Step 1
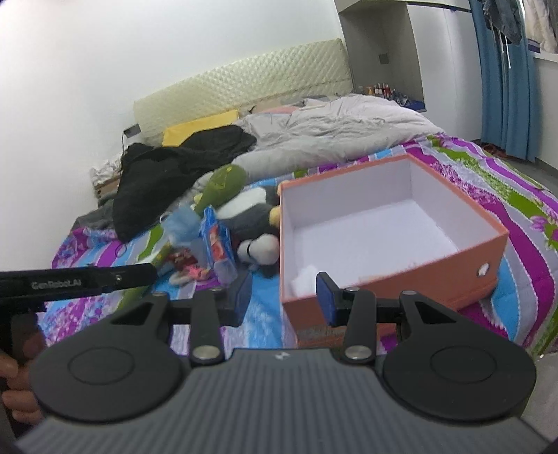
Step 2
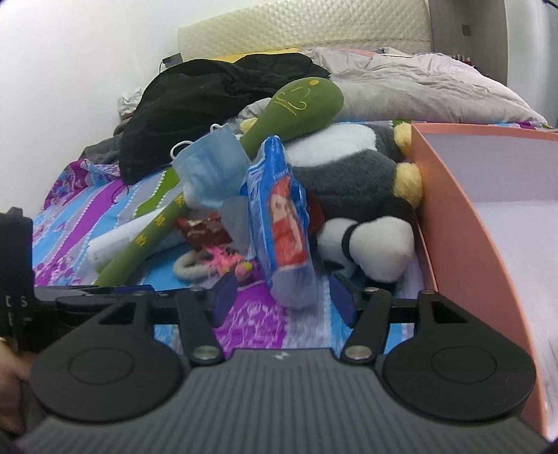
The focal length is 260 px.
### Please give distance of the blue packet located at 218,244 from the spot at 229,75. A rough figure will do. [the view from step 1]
1795 millimeters

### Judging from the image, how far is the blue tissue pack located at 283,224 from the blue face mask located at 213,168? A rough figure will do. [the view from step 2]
137 millimeters

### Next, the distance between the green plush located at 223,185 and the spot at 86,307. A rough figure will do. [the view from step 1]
501 millimeters

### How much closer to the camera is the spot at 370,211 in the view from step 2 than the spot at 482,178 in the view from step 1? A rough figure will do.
298 millimeters

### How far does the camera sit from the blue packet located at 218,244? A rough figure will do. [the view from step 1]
463 millimeters

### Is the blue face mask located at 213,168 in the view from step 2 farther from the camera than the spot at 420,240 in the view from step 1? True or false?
false

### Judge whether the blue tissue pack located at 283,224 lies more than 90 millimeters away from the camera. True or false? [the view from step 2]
true

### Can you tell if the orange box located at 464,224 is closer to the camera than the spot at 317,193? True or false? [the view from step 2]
true

